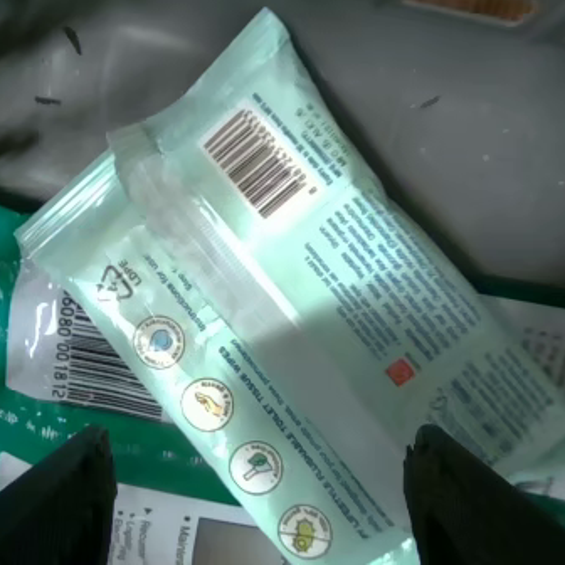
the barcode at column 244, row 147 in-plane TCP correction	left 0.3 cm, then up 4.0 cm
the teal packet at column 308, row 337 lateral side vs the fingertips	right
